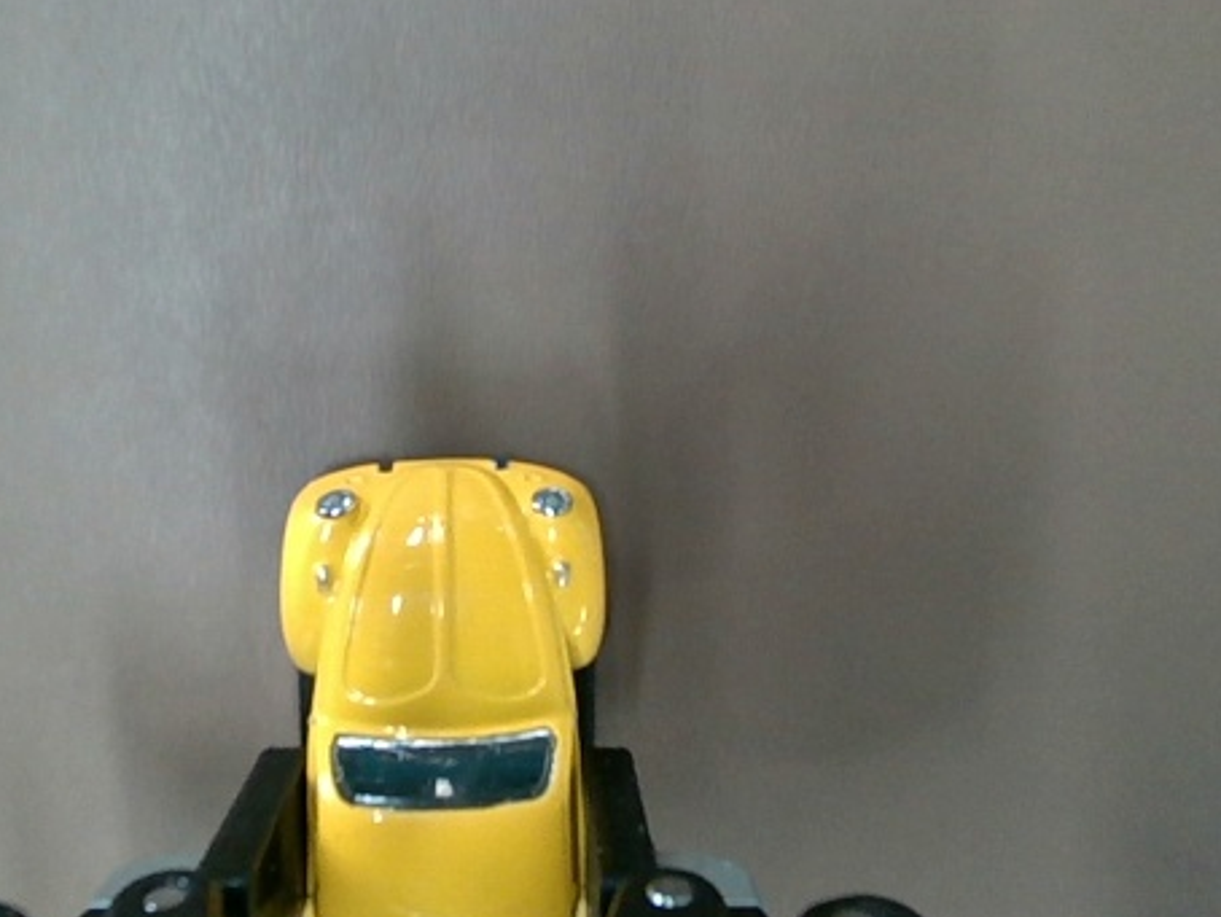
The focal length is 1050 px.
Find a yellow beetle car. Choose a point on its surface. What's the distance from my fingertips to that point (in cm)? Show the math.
Where the fingertips would meet: at (443, 803), depth ≈ 16.4 cm
Yellow beetle car: at (442, 598), depth ≈ 13.9 cm
Ahead = object depth − fingertip depth = 13.9 − 16.4 = -2.5 cm
Right of the fingertips ≈ 0.2 cm
Down from the fingertips ≈ -3.7 cm
Total distance = √(ahead² + right² + down²) = √((-2.5)² + 0.2² + (-3.7)²) = 4.5 cm
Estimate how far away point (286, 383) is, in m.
0.16
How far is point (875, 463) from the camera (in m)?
0.17
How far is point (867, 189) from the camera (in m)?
0.17
